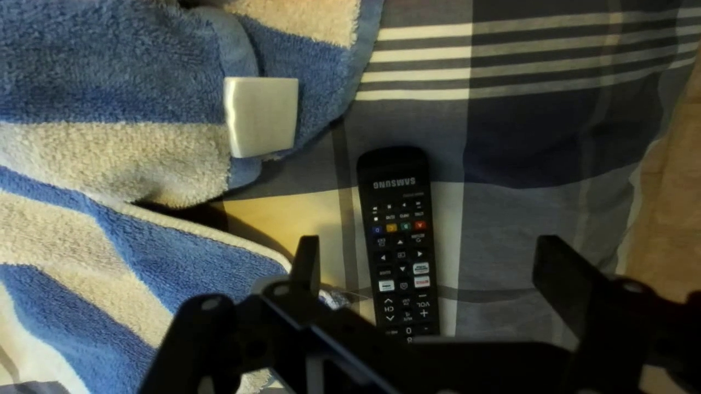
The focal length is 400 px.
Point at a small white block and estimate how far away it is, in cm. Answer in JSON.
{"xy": [262, 116], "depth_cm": 18.6}
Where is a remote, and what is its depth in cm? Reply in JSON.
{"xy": [398, 235], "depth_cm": 24.9}
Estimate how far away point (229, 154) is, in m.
0.19
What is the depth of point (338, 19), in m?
0.19
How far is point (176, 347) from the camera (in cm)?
9.1
